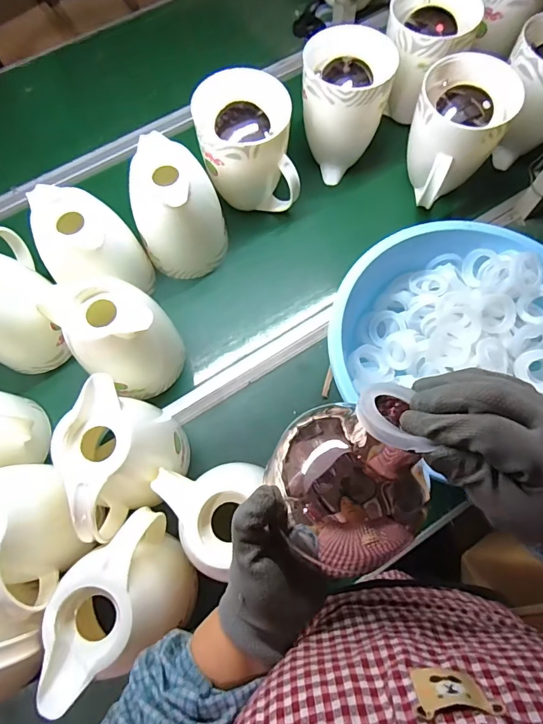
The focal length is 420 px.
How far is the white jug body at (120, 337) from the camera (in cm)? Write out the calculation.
Opposite edges: (63, 284), (157, 396)
Real span ≈ 21.4 cm
Apparent span = √((157 − 63)² + (396 − 284)²) = 146 px
Distance from the camera = focal length × real span / apparent span = 420 × 21.4 / 146 = 61.6 cm
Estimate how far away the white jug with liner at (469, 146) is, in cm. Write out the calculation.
Opposite edges: (507, 62), (416, 204)
Real span ≈ 28.5 cm
Apparent span = √((507 − 416)² + (204 − 62)²) = 169 px
Distance from the camera = focal length × real span / apparent span = 420 × 28.5 / 169 = 70.8 cm
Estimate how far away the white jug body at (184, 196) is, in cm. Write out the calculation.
Opposite edges: (151, 131), (200, 278)
Real span ≈ 25.2 cm
Apparent span = √((200 − 151)² + (278 − 131)²) = 155 px
Distance from the camera = focal length × real span / apparent span = 420 × 25.2 / 155 = 68.3 cm
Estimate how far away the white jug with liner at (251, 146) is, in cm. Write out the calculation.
Opposite edges: (243, 67), (243, 211)
Real span ≈ 24.6 cm
Apparent span = 211 − 67 = 144 px
Distance from the camera = focal length × real span / apparent span = 420 × 24.6 / 144 = 71.8 cm
